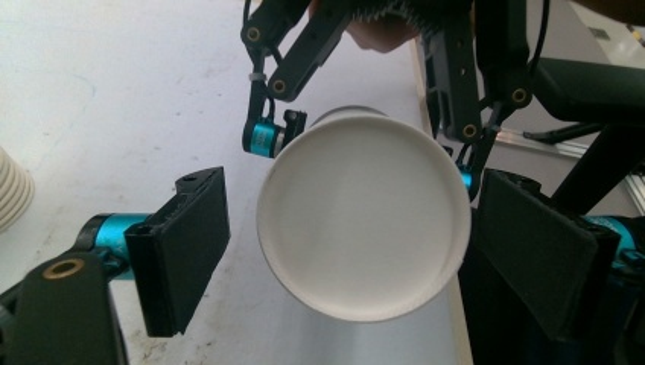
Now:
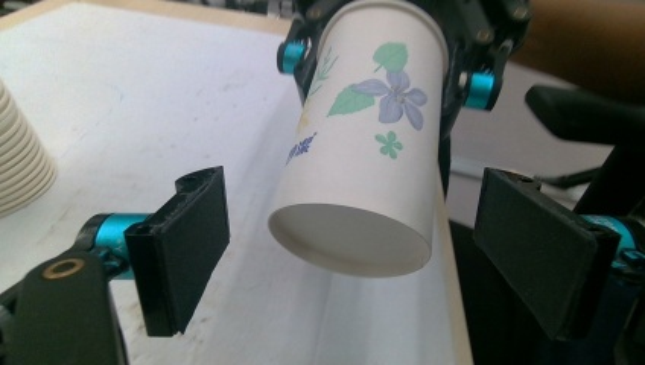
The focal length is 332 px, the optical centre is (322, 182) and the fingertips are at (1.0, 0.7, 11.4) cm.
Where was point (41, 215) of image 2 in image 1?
[24, 239]
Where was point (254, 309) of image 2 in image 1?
[259, 328]
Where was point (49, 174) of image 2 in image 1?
[25, 191]
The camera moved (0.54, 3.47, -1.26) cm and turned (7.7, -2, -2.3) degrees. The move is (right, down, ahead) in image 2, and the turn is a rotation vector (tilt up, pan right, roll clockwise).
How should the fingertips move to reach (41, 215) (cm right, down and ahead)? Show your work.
Same point in image 1: (24, 239)
Lens distortion: small
With the camera's turn undone = (24, 239) rotated by (-7.7, 2, 2.3) degrees = (33, 272)
Parallax in y = 272 - 215 = 57 px
Pixels from centre = 272 - 182 = 90 px
Depth = (focal length * move down - pixels from centre * move ahead) / parallax = (332 * 3.47 - 90 * (-1.26)) / 57 = (1152.04 - (-113.4)) / 57 = 1265.44 / 57 = 22.2 cm
Right of the camera ≈ -19.1 cm
Down from the camera ≈ 2.2 cm
From the fingertips = (right, down, depth) - fingertips = (-19.1, 2.2, 22.2) - (1.0, 0.7, 11.4) = (-20.1, 1.5, 10.8) cm
Would the fingertips close on that exact spot? no
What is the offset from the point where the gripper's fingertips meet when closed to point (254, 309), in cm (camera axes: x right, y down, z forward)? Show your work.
Same point in image 1: (259, 328)
Lens distortion: small
With the camera's turn undone = (259, 328) rotated by (-7.7, 2, 2.3) degrees = (260, 381)
Parallax in y = 381 - 309 = 72 px
Pixels from centre = 381 - 182 = 199 px
Depth = (focal length * move down - pixels from centre * move ahead) / parallax = (332 * 3.47 - 199 * (-1.26)) / 72 = (1152.04 - (-250.74)) / 72 = 1402.78 / 72 = 19.5 cm
Right of the camera = (x - centre x) * depth / focal length = (254 - 322) * 19.5 / 332 = -4.0 cm
Down from the camera = (y - centre y) * depth / focal length = (309 - 182) * 19.5 / 332 = 7.5 cm
From the fingertips = (right, down, depth) - fingertips = (-4.0, 7.5, 19.5) - (1.0, 0.7, 11.4) = (-5.0, 6.8, 8.1) cm
Would the fingertips close on that exact spot? no
